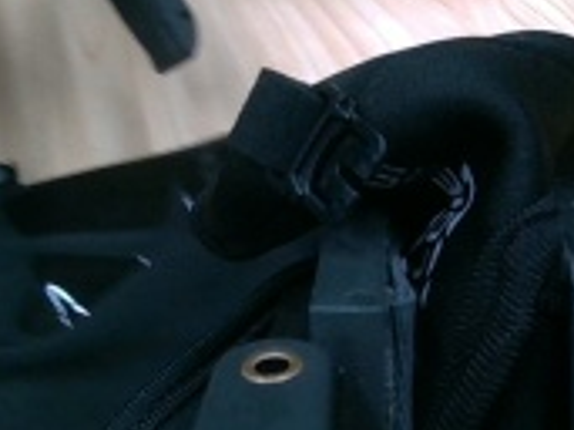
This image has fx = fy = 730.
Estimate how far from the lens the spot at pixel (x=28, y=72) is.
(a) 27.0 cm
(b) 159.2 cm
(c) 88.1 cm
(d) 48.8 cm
a
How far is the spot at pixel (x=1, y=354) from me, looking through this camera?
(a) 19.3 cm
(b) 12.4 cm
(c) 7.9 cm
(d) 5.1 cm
a
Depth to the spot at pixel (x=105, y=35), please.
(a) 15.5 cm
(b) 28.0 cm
b
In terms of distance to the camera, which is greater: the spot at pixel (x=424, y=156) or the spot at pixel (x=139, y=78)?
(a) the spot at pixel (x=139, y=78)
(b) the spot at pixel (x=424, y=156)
a
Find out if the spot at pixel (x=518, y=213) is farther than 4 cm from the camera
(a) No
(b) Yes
b
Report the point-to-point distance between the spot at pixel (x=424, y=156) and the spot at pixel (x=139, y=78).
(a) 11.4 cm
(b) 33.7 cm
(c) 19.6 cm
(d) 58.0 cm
c
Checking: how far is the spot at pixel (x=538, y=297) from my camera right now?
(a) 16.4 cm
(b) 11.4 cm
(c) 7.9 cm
c
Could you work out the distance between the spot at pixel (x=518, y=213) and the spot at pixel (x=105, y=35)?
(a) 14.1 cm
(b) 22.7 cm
b
